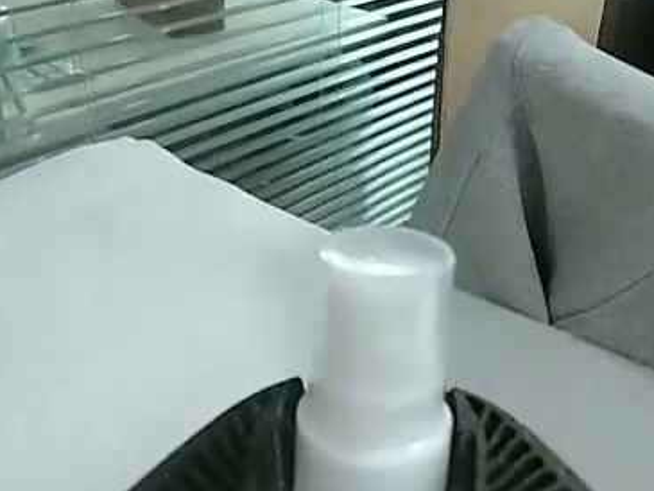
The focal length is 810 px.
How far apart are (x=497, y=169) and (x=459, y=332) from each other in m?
0.112

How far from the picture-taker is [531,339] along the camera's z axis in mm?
510

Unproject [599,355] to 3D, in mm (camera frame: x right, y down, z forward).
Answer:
(173, 70, 497)

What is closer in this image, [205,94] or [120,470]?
[120,470]

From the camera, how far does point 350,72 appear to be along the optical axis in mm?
1015

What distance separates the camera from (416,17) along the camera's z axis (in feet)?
3.443

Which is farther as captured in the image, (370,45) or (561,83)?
(370,45)

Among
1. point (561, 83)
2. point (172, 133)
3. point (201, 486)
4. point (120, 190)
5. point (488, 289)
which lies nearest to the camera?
point (201, 486)

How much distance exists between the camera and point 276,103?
956 millimetres

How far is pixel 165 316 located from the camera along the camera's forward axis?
1.810 feet

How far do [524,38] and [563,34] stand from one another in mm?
23

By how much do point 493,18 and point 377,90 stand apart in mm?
178

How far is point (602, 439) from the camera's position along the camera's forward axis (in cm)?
43.9

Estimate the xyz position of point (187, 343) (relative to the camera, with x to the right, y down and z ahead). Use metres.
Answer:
(-0.090, 0.063, 0.529)

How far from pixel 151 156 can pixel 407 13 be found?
0.447 meters

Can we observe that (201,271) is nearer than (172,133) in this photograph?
Yes

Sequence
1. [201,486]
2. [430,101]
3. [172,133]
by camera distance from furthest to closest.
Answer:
[430,101], [172,133], [201,486]

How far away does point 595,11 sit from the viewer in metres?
1.163

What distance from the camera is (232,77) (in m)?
0.900

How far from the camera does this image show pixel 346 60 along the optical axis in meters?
1.001

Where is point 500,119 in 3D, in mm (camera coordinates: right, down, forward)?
(99, -72, 456)

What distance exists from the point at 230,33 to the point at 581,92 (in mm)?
541

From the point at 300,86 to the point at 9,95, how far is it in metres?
0.335
